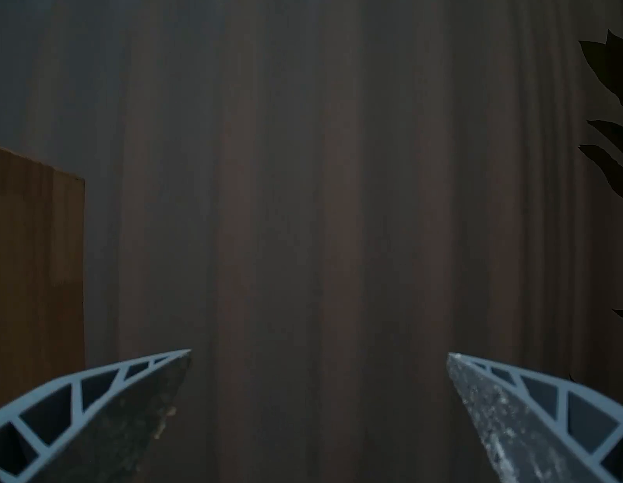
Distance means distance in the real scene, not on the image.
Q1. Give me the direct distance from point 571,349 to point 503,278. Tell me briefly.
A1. The distance of point 571,349 from point 503,278 is about 10.6 in.

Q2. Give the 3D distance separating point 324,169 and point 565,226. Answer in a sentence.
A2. The vector from point 324,169 to point 565,226 has a length of 23.9 in.

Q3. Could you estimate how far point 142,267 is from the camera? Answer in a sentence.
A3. From where the picture was taken, point 142,267 is about 32.8 in away.

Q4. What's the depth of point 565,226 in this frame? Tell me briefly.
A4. The depth of point 565,226 is 34.3 in.

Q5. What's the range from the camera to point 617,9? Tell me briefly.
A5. Measured from the camera, point 617,9 is 36.5 in away.

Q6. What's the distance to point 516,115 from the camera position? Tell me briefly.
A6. Point 516,115 sits 34.3 in from the camera.

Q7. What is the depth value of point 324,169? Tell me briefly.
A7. From the lens, point 324,169 is about 33.5 in away.

